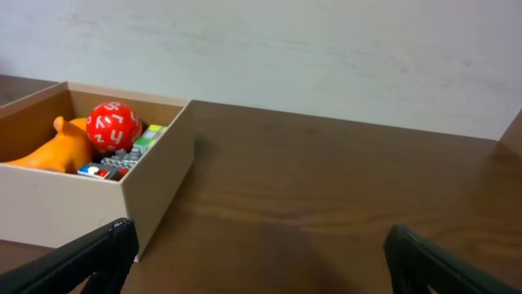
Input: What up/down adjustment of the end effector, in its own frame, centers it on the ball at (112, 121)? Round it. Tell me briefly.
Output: Shift 3cm down.
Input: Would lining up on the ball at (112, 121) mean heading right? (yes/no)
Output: no
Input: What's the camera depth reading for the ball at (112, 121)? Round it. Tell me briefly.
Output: Depth: 31cm.
